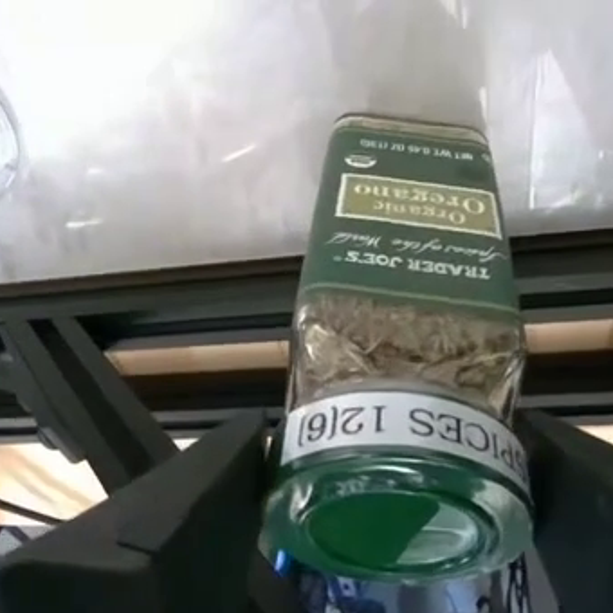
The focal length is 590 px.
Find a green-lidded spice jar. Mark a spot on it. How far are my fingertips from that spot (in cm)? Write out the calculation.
Where the fingertips would meet: at (392, 432), depth ≈ 11.0 cm
Green-lidded spice jar: at (399, 498), depth ≈ 8.5 cm
Ahead = object depth - fingertip depth = 8.5 - 11.0 = -2.5 cm
Right of the fingertips ≈ -0.1 cm
Down from the fingertips ≈ 0.5 cm
Total distance = √(ahead² + right² + down²) = √((-2.5)² + (-0.1)² + 0.5²) = 2.6 cm
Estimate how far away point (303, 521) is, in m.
0.089
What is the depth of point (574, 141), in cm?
15.2
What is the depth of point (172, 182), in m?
0.170
